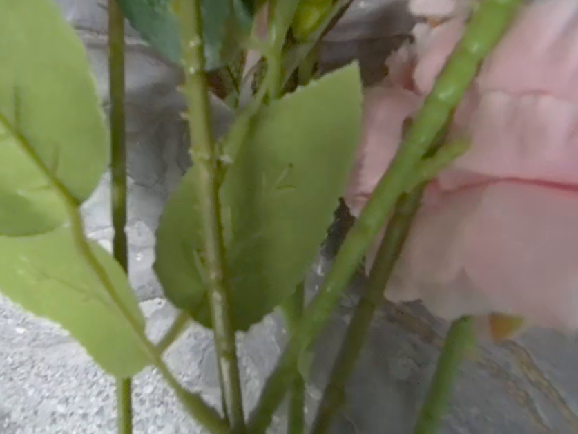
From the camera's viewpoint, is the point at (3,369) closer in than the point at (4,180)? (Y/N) N.
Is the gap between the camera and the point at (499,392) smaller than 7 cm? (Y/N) N.
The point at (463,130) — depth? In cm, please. 8.8 cm.
